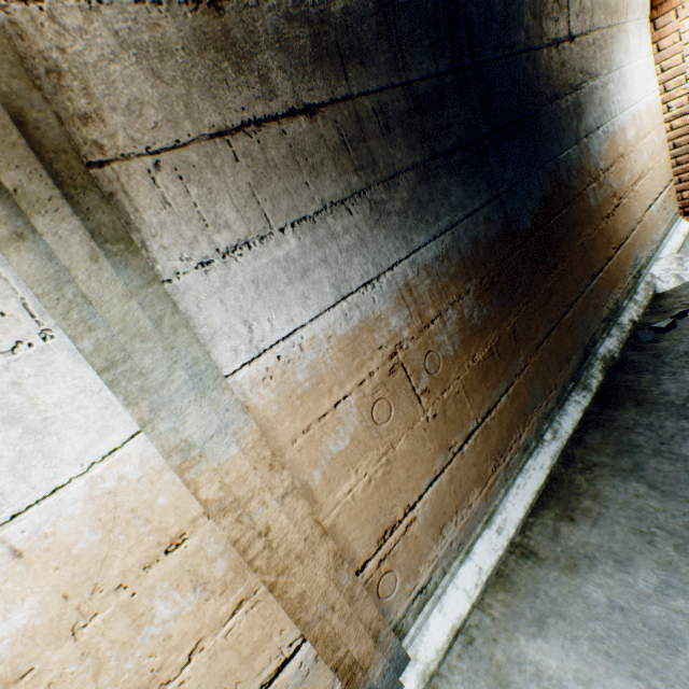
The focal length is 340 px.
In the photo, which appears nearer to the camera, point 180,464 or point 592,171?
point 180,464

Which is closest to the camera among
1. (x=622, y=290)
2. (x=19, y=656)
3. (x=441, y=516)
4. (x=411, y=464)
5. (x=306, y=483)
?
(x=19, y=656)

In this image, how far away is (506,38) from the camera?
199cm

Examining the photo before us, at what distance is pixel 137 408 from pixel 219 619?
0.73m

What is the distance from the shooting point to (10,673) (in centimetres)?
82

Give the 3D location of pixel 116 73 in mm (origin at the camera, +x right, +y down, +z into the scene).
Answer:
(-598, -711, 905)

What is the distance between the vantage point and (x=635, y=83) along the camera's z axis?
330cm

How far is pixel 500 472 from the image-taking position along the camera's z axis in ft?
6.44

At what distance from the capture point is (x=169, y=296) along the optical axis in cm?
98

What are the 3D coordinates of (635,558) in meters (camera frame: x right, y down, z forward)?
(1.31, 0.96, 1.55)

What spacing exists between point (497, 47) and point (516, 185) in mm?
748

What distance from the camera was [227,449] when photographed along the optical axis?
105 centimetres

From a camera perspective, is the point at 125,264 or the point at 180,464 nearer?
the point at 125,264

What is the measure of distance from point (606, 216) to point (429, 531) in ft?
9.56

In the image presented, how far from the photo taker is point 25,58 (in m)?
0.79

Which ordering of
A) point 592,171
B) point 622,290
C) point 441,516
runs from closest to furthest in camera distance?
point 441,516 → point 592,171 → point 622,290

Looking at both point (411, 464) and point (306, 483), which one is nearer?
point (306, 483)

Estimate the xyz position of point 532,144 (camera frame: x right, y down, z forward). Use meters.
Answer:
(1.20, -1.28, 2.20)

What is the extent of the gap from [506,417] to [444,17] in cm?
206

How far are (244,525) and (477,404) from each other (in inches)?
51.3

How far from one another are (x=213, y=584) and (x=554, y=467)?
2007mm

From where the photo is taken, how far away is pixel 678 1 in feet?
10.8

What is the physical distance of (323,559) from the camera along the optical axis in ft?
4.13
